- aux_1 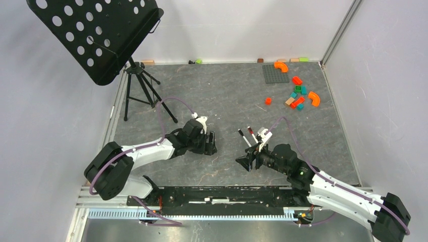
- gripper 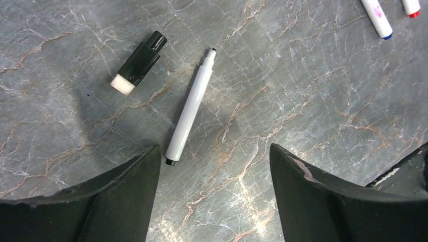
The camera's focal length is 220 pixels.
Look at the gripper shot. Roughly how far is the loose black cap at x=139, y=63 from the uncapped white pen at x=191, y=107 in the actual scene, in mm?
about 44 millimetres
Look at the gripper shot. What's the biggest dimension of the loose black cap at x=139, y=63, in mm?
about 41 millimetres
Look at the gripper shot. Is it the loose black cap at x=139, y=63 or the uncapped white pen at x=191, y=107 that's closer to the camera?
the loose black cap
